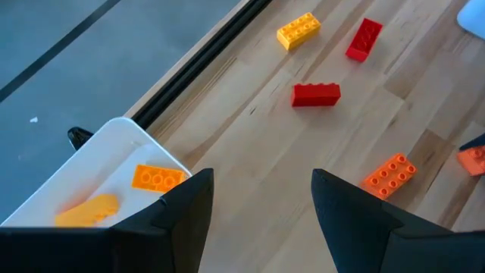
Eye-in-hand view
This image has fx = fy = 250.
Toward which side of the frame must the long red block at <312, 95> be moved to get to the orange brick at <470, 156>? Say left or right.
Right.

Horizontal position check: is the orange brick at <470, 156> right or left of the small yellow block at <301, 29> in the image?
Right.

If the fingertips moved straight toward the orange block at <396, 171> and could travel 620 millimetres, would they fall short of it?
No.

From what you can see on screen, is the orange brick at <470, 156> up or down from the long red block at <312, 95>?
Down.

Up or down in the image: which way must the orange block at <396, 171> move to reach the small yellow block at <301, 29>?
Up.

